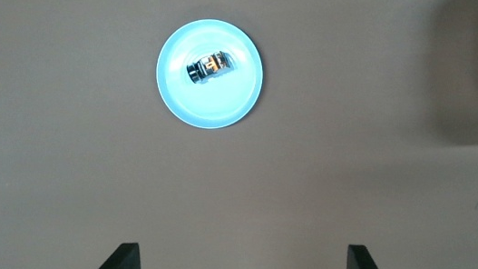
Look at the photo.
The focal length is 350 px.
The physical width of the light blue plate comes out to 18.3 cm.
